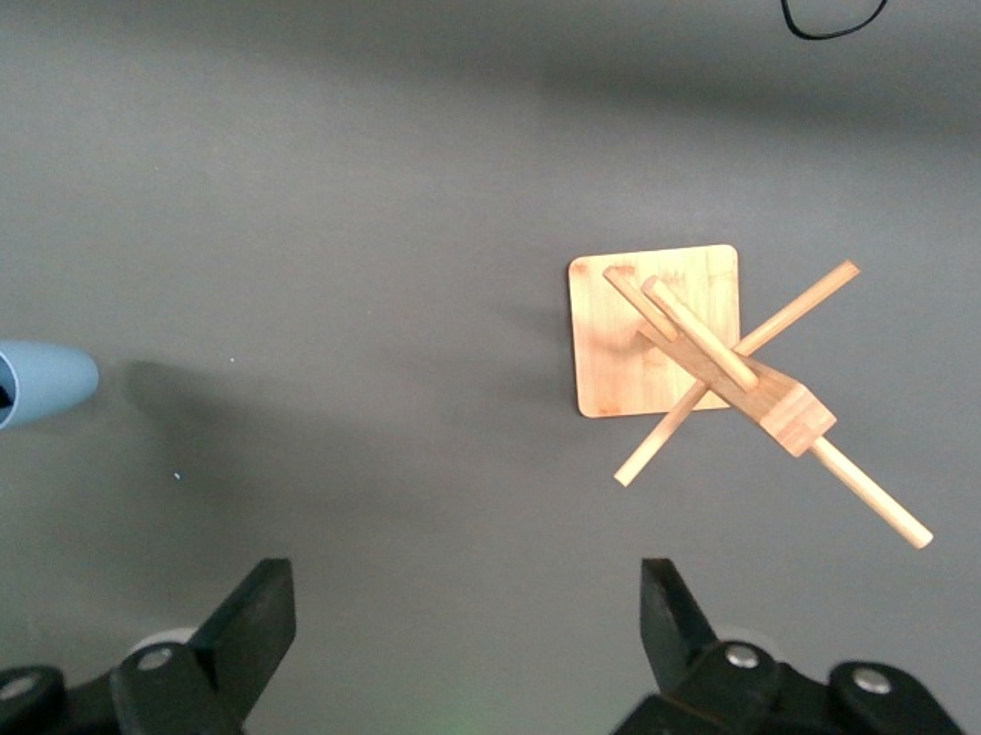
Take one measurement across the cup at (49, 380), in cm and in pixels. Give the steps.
True size: about 7.3 cm
Edge pixels: (49, 343), (49, 415)
Apparent size = 415 - 343 = 72 px
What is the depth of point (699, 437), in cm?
60.0
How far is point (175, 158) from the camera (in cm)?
59.5
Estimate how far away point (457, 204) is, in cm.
58.1
